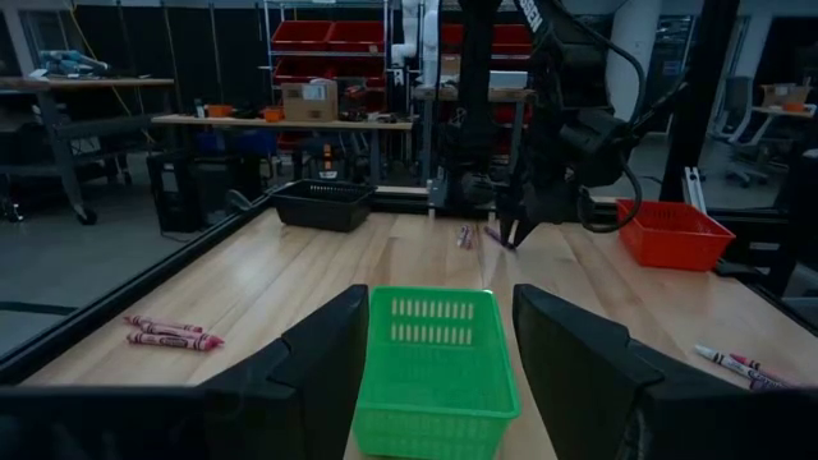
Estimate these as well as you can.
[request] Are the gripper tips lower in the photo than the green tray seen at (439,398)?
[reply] Nope.
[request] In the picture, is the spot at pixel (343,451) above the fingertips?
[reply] Nope.
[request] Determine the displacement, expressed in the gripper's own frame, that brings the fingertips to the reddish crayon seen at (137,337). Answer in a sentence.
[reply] The fingertips will meet the reddish crayon seen at (137,337) after a gripper-frame move of 27.1 centimeters left, 17.0 centimeters down and 23.4 centimeters forward.
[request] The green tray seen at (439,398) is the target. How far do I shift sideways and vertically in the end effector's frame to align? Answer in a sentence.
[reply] To center the green tray seen at (439,398) on the tool axis, the gripper moves 1.1 centimeters right and 18.2 centimeters down.
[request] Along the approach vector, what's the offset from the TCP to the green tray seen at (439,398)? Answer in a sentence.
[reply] The forward offset of the green tray seen at (439,398) from the gripper's fingertips along the gripper's pointing direction is 17.1 centimeters.
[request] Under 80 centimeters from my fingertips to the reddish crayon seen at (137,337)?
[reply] yep
